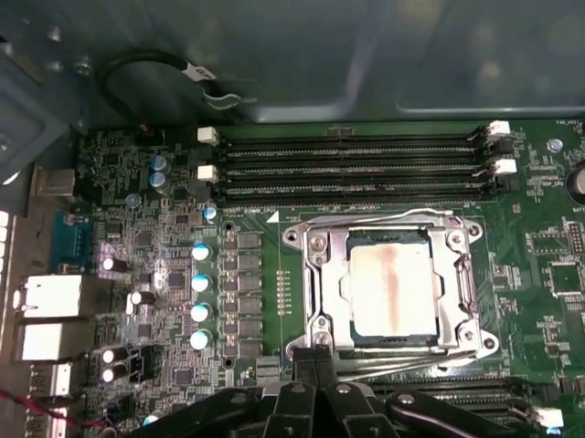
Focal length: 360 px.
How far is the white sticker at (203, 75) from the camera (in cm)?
14.6
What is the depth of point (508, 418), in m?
0.165
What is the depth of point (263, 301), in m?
0.178
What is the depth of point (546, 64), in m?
0.157
